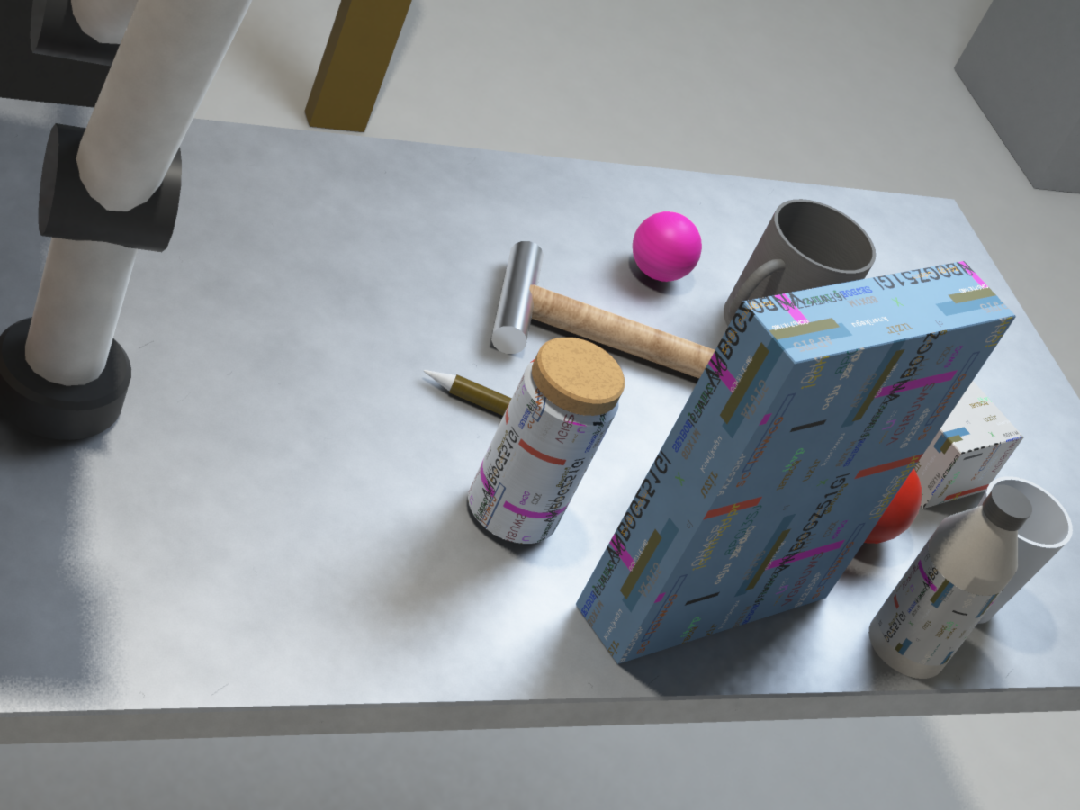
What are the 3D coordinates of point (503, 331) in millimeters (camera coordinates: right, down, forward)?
(-27, -55, 1491)

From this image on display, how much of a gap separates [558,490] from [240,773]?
3.056ft

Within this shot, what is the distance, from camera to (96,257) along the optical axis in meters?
1.20

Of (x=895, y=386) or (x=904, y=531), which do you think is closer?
(x=895, y=386)

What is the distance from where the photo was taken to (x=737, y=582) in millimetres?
1324

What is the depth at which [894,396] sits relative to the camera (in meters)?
1.24

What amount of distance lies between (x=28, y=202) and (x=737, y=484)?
1.877 feet

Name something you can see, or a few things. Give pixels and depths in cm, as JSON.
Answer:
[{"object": "jar", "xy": [546, 440], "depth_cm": 129.3}, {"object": "box", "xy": [789, 453], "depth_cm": 122.1}]

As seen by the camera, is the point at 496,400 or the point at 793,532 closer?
the point at 793,532

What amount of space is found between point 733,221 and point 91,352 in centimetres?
67.1

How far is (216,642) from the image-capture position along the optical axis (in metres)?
1.21

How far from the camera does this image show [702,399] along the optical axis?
3.955 feet

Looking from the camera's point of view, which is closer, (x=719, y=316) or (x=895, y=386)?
(x=895, y=386)

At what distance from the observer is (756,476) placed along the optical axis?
4.002ft

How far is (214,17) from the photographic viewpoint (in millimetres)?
989

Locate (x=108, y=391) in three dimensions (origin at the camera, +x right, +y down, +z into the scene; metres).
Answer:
(-0.277, -0.009, 1.283)

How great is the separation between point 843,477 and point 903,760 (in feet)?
4.21

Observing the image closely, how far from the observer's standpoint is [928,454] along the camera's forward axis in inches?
60.29
